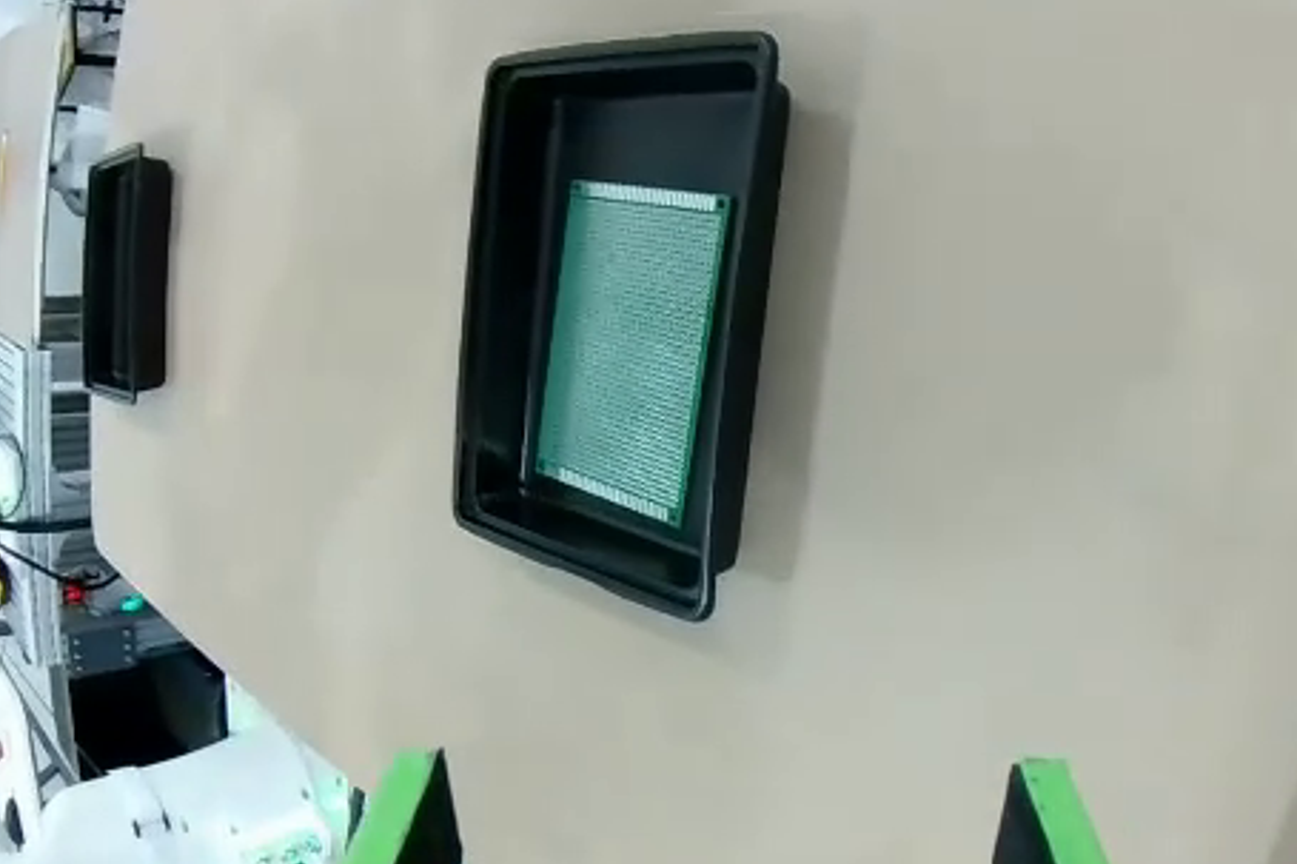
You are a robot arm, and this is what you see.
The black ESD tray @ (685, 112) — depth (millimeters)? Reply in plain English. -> The camera sees the black ESD tray @ (685, 112) at a depth of 352 millimeters.
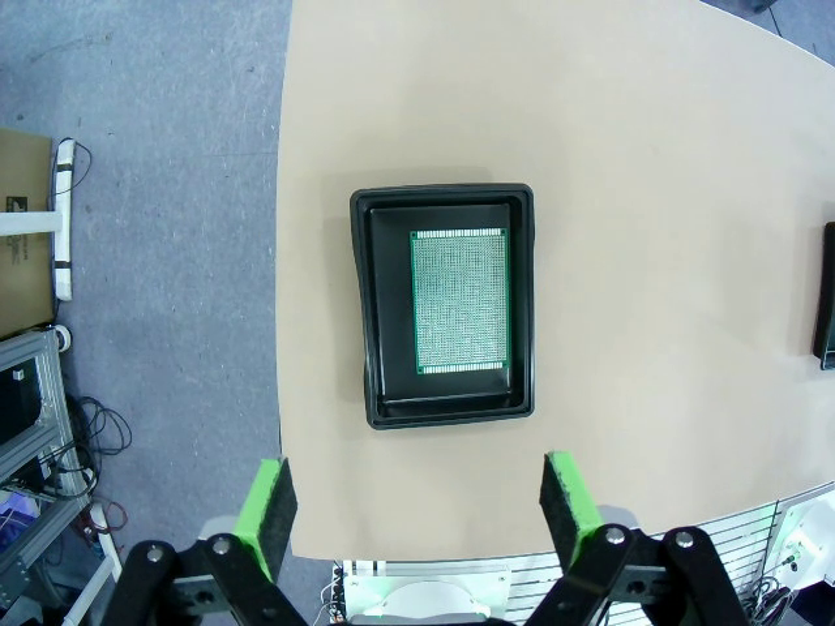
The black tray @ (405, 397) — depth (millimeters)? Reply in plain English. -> The camera sees the black tray @ (405, 397) at a depth of 400 millimeters.
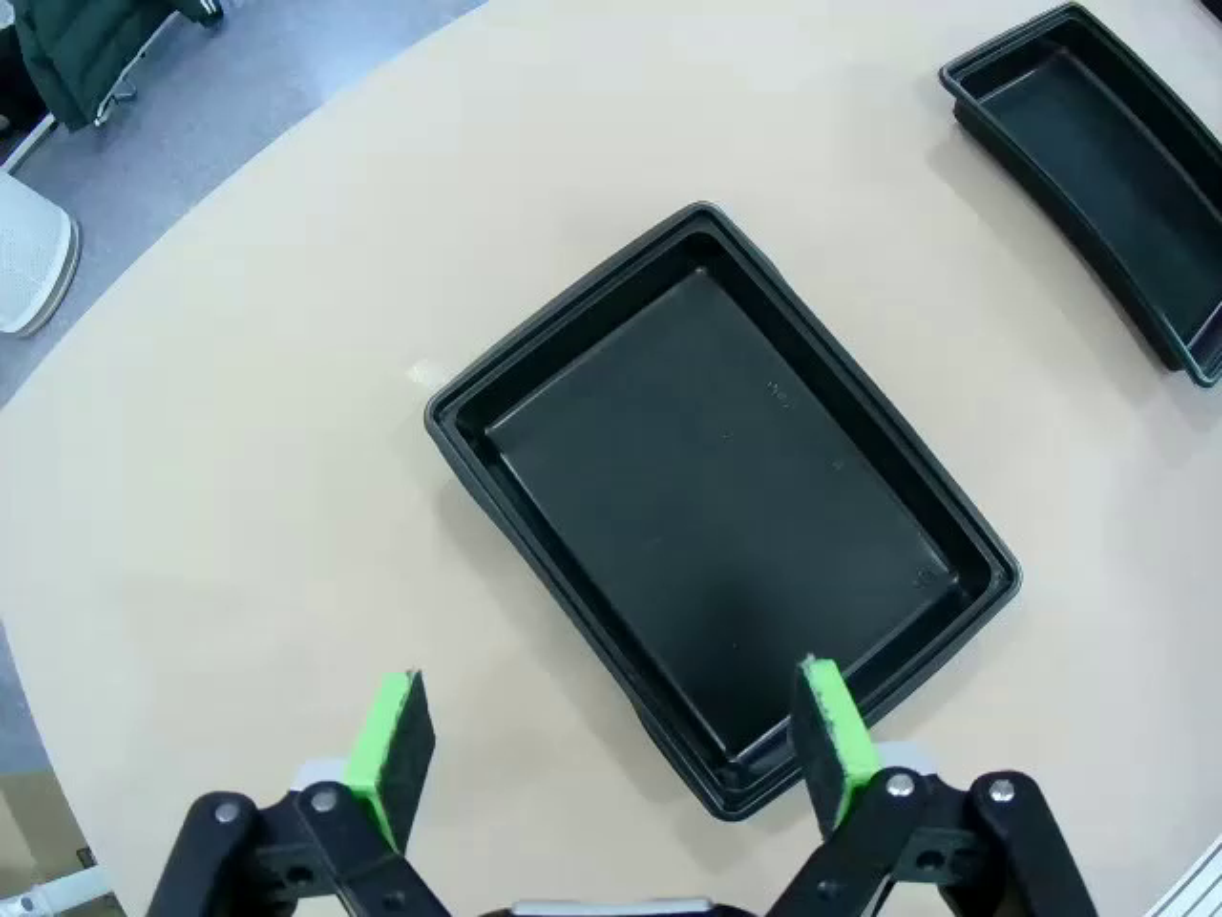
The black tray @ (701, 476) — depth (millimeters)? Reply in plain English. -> The camera sees the black tray @ (701, 476) at a depth of 264 millimeters.
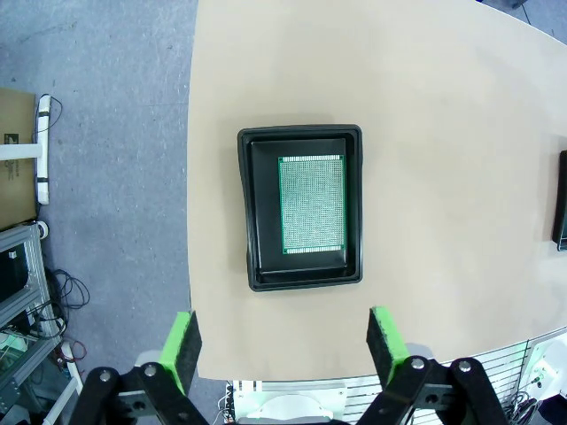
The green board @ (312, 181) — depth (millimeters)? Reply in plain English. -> The camera sees the green board @ (312, 181) at a depth of 381 millimeters.
